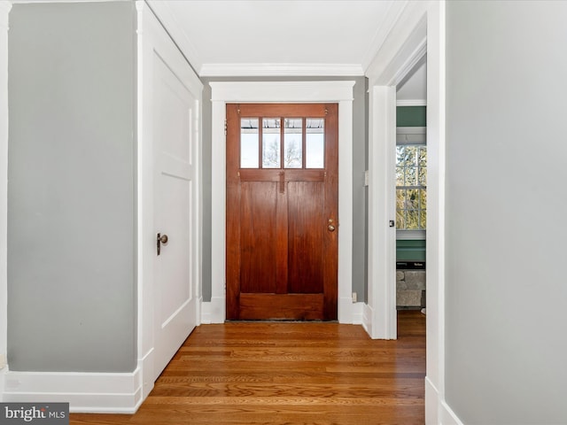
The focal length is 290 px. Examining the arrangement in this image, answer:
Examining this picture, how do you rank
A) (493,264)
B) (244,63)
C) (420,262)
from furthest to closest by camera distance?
1. (420,262)
2. (244,63)
3. (493,264)

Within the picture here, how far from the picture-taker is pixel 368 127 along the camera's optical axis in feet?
8.50

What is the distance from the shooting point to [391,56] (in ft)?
6.73

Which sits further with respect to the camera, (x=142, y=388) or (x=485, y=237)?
(x=142, y=388)

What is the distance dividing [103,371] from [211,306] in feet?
3.92

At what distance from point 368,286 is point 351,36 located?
6.57ft

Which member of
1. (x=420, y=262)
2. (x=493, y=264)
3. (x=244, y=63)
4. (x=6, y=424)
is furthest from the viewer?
(x=420, y=262)

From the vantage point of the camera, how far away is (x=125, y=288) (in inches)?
62.3

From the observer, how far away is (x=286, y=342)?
235 cm

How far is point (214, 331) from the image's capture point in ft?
8.36

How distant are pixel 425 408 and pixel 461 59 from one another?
5.46 feet

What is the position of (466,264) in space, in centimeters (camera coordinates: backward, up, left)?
(-121, -21, -75)

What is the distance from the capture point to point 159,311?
1.88 m

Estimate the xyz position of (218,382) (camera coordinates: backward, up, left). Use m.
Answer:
(-1.81, -1.04, 0.40)

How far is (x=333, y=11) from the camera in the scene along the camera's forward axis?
190cm

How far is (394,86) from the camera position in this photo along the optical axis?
244 centimetres

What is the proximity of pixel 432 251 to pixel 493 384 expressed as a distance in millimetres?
576

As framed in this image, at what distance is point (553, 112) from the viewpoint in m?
0.82

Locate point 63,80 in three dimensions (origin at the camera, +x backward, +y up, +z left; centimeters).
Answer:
(-157, 70, 117)

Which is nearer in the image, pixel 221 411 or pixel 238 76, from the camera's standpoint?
pixel 221 411

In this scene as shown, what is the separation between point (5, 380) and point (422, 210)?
388 centimetres

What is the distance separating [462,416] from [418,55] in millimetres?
2028

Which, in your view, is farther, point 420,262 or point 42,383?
point 420,262
